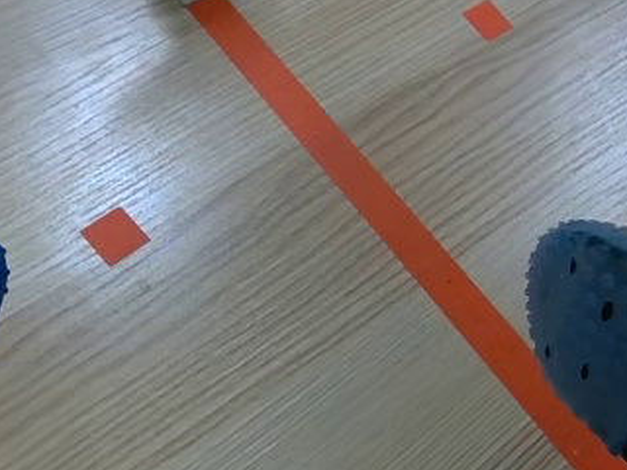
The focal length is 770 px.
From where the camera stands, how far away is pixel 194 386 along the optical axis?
28.4 cm

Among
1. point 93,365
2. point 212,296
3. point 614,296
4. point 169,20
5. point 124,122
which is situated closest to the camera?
point 614,296

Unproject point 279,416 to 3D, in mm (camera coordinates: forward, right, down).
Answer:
(288, -13, 67)

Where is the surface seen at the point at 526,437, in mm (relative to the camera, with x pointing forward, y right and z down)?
(308, 80, 78)

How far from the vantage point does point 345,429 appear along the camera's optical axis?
29.2 centimetres

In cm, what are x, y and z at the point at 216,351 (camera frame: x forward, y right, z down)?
(29.2, -3.7, 4.4)

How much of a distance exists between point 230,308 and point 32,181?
9.6 centimetres

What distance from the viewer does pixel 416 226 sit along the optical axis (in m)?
0.335

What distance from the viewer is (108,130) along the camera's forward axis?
319 millimetres

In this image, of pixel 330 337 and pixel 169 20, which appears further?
pixel 169 20

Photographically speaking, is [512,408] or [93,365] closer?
[93,365]

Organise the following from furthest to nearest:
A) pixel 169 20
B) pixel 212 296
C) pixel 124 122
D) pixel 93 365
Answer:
pixel 169 20, pixel 124 122, pixel 212 296, pixel 93 365

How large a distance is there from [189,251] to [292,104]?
0.283ft

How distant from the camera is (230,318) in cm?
29.8

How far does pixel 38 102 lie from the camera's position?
31.6 cm

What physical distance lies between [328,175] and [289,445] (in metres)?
0.115

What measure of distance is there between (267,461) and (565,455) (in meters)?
0.116

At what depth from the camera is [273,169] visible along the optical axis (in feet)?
1.080

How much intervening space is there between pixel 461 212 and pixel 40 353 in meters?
0.185

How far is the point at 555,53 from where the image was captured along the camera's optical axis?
0.393 m

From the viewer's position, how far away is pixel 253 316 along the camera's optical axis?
0.301 meters

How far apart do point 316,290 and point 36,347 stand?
0.111 m
